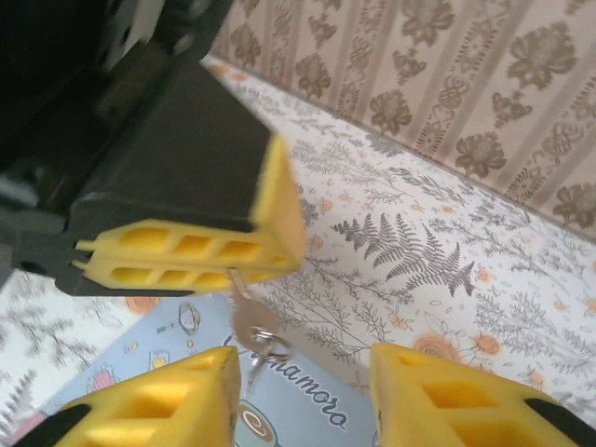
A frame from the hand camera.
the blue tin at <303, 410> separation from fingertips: 0.121 meters
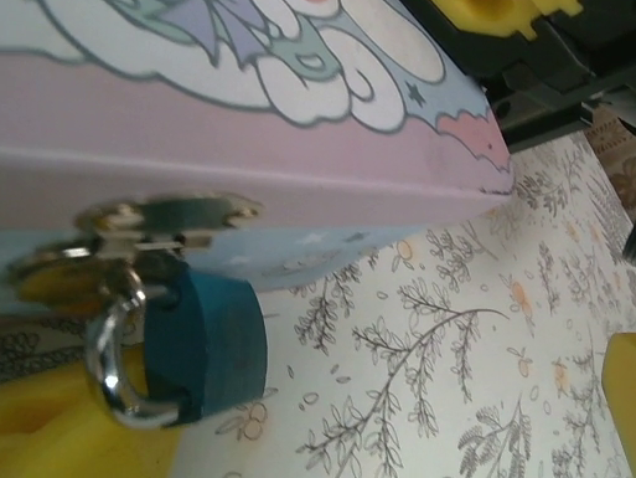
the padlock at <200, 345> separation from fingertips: 0.036 meters
